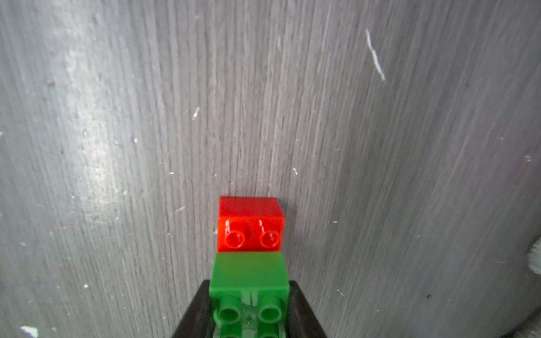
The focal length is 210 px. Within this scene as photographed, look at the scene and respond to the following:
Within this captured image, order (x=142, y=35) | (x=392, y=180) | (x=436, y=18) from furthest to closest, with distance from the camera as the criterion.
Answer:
(x=392, y=180) > (x=436, y=18) > (x=142, y=35)

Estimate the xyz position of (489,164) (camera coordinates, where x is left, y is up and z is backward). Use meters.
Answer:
(-0.132, 0.002, -0.134)

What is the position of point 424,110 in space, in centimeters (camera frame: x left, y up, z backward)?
(-8.0, 2.9, -11.4)

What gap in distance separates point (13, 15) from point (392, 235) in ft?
0.683

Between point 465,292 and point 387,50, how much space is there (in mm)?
191

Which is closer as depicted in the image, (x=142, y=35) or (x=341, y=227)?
(x=142, y=35)

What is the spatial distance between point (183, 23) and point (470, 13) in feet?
0.422

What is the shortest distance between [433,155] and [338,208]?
0.198 ft

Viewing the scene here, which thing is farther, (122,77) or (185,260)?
(185,260)

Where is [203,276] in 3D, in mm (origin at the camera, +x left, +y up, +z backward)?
(41, -61, -122)

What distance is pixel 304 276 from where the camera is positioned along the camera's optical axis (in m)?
0.137

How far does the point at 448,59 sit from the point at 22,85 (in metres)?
0.190

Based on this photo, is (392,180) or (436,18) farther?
(392,180)

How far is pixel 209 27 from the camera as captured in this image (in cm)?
8.3

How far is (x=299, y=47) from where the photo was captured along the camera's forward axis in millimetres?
92

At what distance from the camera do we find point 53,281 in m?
0.105

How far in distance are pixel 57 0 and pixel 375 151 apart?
15.0cm

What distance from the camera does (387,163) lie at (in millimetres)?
120

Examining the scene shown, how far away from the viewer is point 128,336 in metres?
0.128

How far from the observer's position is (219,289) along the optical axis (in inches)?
2.96

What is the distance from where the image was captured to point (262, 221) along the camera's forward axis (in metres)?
0.092

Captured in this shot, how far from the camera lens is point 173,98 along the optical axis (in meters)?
0.089

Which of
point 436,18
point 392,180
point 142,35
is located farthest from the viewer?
point 392,180
